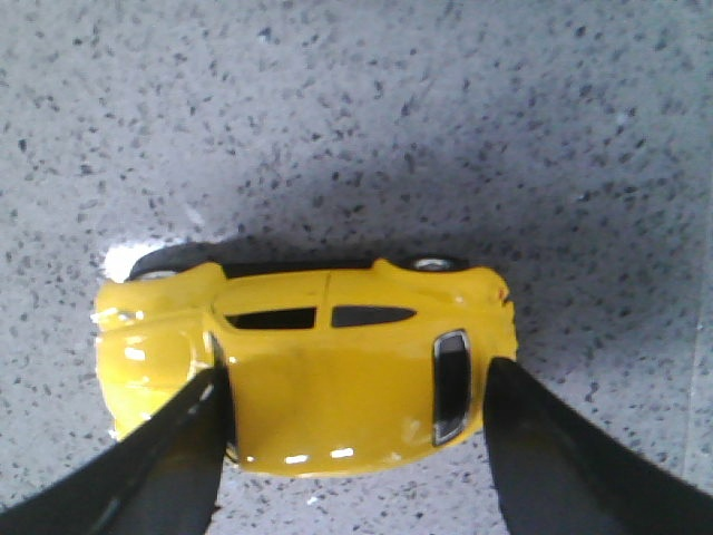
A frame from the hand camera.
(1) Depth to pixel x=169, y=188, please.
Solution: 0.142 m.
(2) what's the real distance pixel x=124, y=383 to pixel x=227, y=208
Solution: 0.049 m.
(3) Camera-to-pixel x=74, y=391 range?
Solution: 0.155 m.
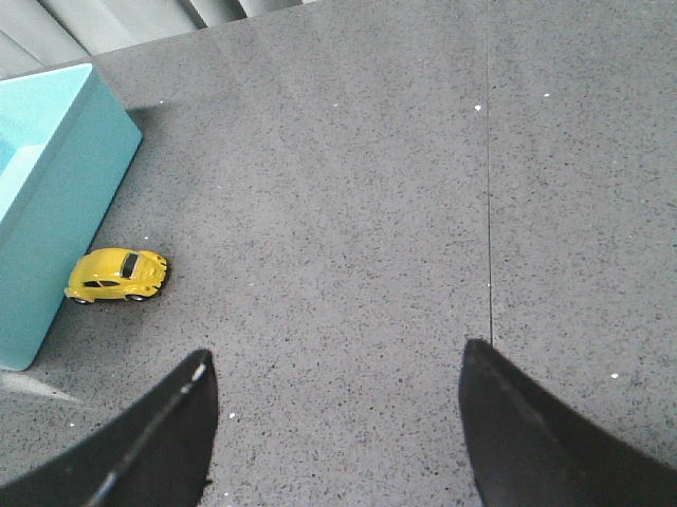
(4) Depth to pixel x=610, y=97, please.
Solution: 0.435 m.
(5) what's the real distance pixel x=505, y=151 to pixel x=656, y=141
Solution: 0.109 m.
(6) Camera-to-pixel x=39, y=406 range?
Solution: 0.471 m.
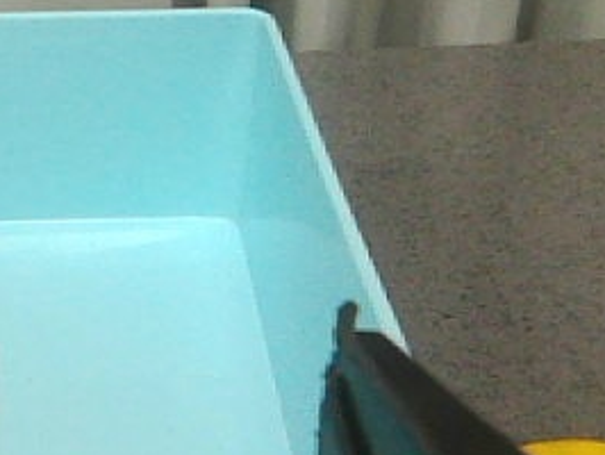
(7) Depth to pixel x=428, y=417, please.
Solution: 0.098 m.
(8) what's the real distance pixel x=428, y=417 to pixel x=403, y=105
Solution: 0.545 m.
(9) Camera-to-pixel x=105, y=360 range?
Solution: 0.420 m.
